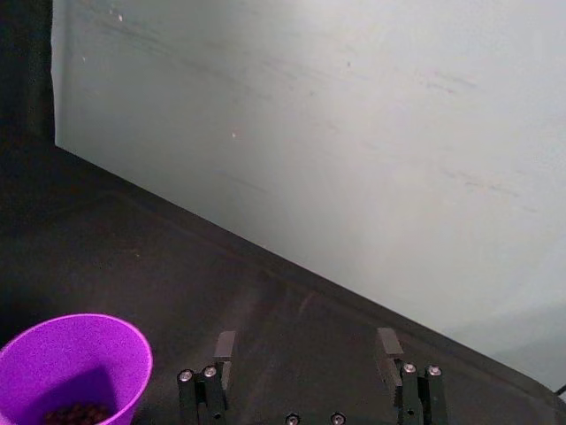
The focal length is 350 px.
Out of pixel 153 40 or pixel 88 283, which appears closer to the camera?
pixel 88 283

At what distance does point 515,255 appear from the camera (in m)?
0.632

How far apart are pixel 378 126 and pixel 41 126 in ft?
2.516

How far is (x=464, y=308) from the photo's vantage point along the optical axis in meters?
0.696

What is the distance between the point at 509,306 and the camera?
0.667 metres

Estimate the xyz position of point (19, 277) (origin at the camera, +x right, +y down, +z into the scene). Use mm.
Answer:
(-222, 54, 291)

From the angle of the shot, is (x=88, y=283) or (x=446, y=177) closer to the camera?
(x=88, y=283)

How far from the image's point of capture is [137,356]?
17.7 cm

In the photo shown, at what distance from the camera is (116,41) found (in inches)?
29.51

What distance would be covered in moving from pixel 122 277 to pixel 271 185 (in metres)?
0.450

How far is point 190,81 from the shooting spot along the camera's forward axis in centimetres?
72.5

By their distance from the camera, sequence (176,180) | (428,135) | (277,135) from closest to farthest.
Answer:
1. (428,135)
2. (277,135)
3. (176,180)

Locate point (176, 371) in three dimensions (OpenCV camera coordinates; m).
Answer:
(-0.081, 0.122, 0.267)

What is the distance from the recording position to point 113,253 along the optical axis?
35.3cm

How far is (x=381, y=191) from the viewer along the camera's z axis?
67.4 cm

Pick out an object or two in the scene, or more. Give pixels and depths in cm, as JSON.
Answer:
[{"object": "cup", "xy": [74, 368], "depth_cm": 18.6}]

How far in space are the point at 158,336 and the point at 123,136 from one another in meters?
0.666

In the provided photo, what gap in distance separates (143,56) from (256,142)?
0.311 meters
